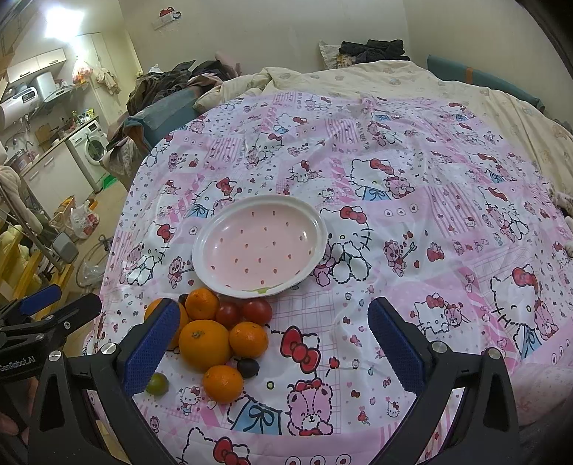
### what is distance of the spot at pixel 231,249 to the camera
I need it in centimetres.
35.1cm

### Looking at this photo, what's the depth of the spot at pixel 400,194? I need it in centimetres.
35.2cm

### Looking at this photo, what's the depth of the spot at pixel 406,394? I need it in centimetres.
15.4cm

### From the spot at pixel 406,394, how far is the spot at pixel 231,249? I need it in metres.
0.311m

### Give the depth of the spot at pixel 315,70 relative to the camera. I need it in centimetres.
131.3cm

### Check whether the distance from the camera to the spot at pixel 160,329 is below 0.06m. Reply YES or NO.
NO

